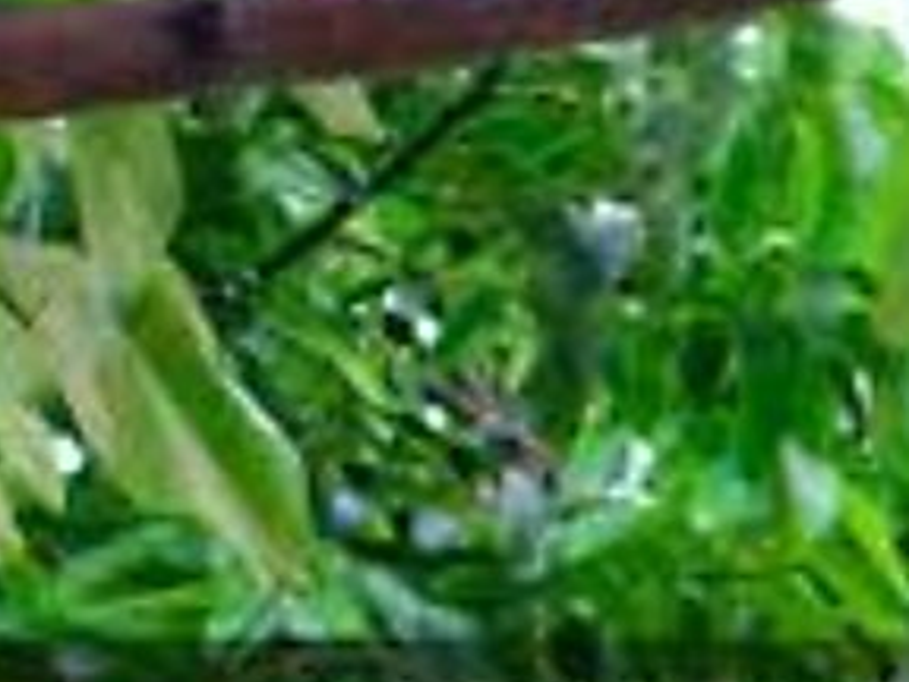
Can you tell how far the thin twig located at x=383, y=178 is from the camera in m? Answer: 3.36m
